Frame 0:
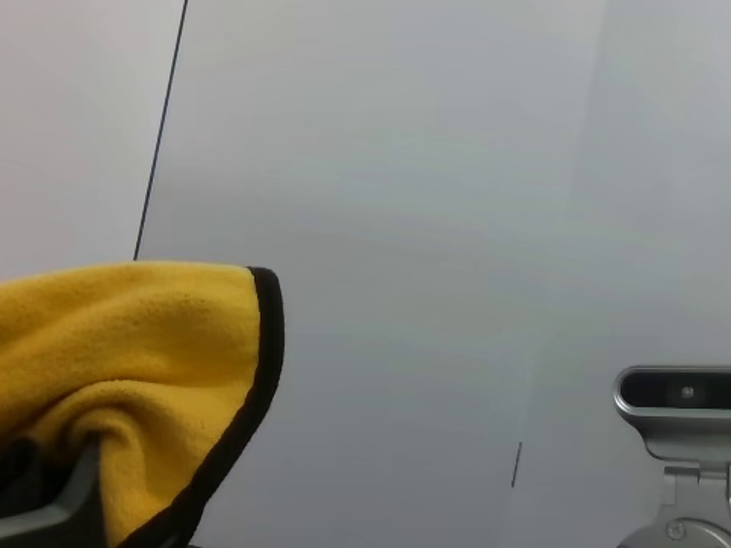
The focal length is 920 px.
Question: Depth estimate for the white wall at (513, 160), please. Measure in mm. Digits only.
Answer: 814

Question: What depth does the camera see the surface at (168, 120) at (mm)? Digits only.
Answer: 839

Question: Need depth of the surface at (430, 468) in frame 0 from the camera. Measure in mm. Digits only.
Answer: 805

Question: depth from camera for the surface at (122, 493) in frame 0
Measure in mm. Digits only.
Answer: 300

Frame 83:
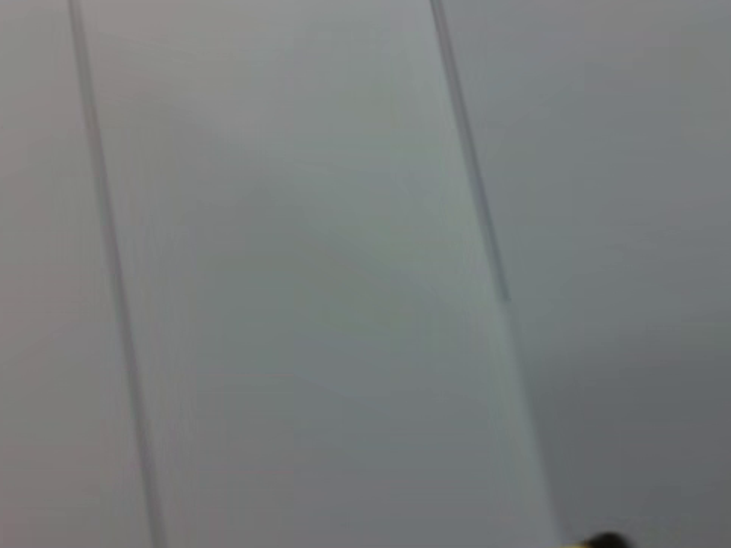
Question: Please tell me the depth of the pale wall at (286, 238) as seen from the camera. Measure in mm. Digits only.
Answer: 582

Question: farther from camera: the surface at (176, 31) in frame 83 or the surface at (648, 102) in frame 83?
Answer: surface at (648, 102) in frame 83

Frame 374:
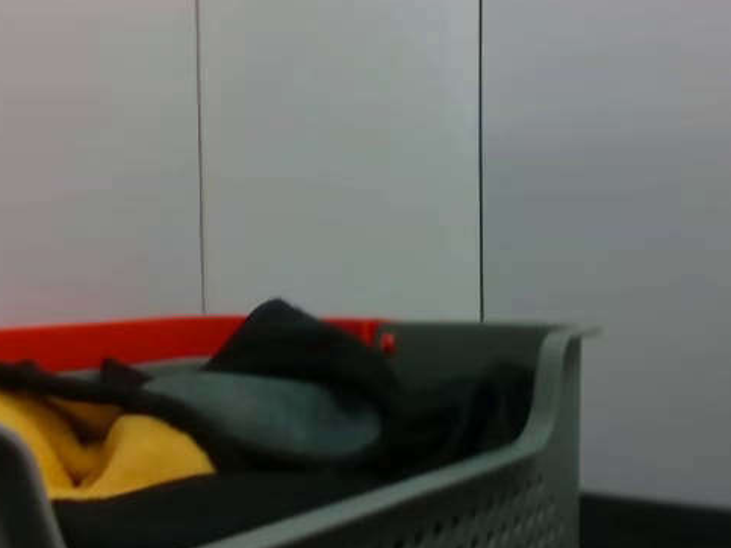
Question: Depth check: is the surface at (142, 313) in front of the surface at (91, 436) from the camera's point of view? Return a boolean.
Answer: False

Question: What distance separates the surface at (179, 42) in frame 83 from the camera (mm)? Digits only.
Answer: 561

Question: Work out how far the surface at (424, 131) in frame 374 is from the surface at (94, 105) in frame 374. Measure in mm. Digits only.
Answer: 338

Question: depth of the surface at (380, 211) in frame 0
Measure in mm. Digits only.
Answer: 820

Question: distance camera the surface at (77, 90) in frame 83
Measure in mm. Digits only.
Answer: 502

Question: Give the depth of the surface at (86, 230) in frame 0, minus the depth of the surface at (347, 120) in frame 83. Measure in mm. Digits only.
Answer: 122

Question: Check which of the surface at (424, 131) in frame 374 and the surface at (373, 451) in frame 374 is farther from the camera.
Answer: surface at (424, 131) in frame 374

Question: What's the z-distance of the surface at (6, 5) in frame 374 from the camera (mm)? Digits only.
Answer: 449

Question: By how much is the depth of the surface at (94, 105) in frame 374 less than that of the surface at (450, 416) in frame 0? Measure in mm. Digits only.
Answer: 314

